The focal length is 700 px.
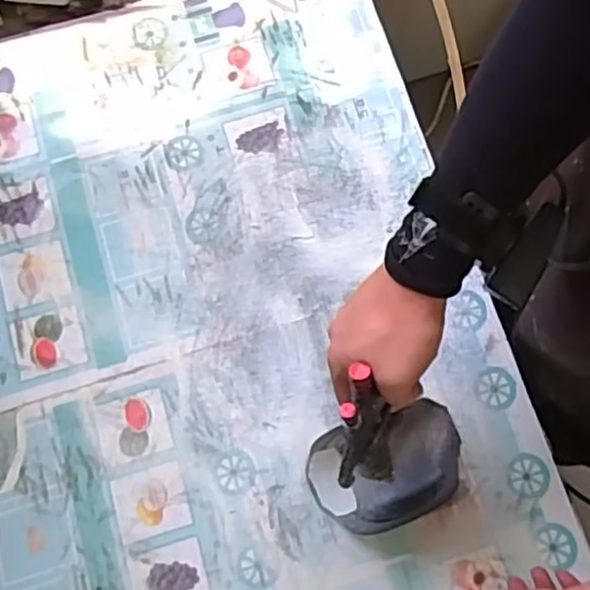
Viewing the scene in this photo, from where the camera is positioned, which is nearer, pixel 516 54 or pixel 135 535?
pixel 516 54

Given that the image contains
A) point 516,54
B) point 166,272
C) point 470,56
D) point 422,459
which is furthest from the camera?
point 470,56

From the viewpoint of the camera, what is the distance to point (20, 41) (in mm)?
774

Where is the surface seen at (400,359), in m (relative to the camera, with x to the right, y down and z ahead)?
(0.070, 0.042, 0.462)

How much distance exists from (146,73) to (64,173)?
0.140 meters

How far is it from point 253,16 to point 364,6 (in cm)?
12.3

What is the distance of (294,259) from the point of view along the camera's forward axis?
710 mm

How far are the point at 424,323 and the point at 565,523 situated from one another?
0.313 meters

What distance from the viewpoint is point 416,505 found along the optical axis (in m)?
0.625

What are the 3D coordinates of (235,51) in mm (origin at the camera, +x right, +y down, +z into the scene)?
(-65, -268, 759)

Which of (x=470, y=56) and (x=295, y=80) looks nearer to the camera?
(x=295, y=80)

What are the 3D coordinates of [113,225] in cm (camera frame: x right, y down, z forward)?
(-18.7, -7.3, 72.8)

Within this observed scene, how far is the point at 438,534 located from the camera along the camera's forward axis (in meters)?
0.655

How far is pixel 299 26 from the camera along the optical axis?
29.94 inches

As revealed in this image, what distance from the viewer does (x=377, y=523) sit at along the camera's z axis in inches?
24.87

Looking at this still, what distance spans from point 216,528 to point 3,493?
20.5cm

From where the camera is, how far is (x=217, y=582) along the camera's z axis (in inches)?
25.85

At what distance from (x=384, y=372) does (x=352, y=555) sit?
0.877 ft

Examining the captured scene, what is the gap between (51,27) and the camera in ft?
2.552

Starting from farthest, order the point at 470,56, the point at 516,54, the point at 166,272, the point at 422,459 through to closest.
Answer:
1. the point at 470,56
2. the point at 166,272
3. the point at 422,459
4. the point at 516,54

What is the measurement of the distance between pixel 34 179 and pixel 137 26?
0.204 m

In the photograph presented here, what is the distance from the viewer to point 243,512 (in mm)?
667

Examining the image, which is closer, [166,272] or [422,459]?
[422,459]
